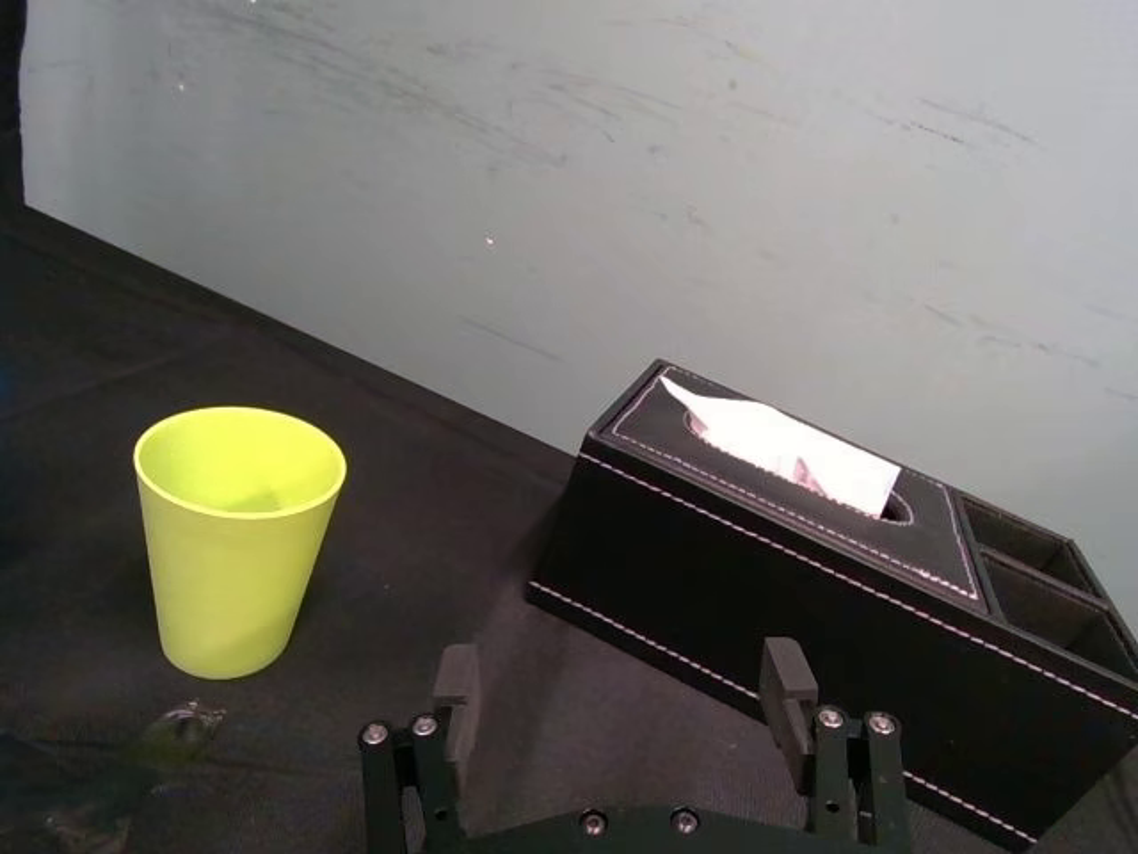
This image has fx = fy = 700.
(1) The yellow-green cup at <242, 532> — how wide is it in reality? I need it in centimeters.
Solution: 5.5 cm
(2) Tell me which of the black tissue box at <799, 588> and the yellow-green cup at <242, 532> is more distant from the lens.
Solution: The black tissue box
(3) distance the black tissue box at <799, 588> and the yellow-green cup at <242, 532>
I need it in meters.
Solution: 0.208 m
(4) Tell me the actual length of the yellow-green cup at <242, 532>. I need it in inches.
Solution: 3.8 in
